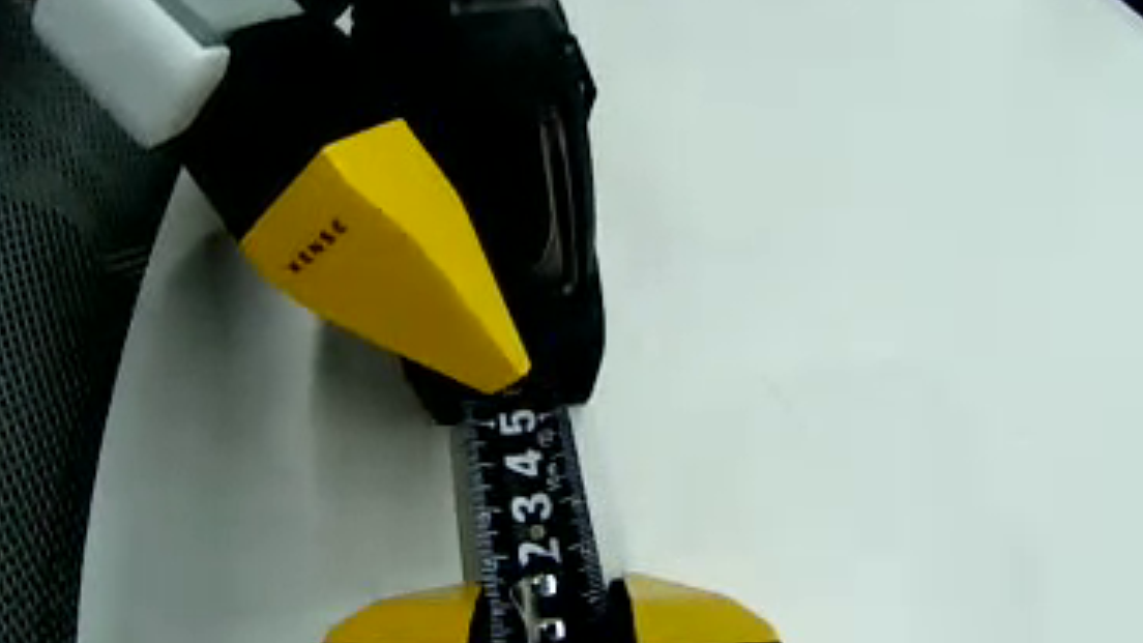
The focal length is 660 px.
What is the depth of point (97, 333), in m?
0.19
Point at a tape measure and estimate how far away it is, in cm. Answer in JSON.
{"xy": [529, 538], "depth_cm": 12.0}
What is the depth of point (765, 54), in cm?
23.9
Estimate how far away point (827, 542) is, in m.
0.12
